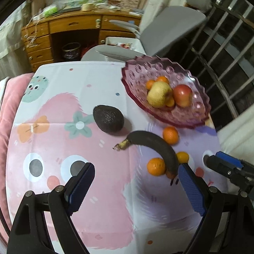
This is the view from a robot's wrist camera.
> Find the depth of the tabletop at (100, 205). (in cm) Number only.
20
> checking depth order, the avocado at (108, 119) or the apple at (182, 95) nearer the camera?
avocado
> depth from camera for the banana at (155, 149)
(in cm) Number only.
26
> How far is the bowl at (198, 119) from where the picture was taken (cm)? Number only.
28
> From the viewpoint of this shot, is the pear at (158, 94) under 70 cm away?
Yes.
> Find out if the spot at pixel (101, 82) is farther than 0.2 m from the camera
Yes.
